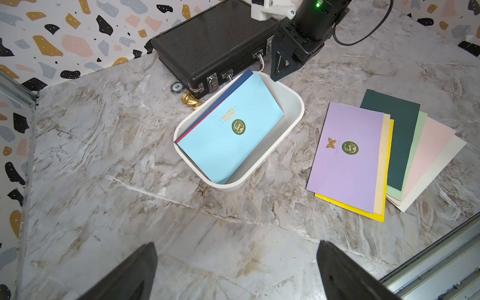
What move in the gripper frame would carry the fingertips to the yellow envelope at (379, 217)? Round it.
right 25 cm / down 13 cm / forward 15 cm

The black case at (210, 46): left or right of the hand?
left

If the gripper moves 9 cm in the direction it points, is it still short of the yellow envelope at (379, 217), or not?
yes

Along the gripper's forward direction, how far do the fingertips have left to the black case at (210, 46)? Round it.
41 cm

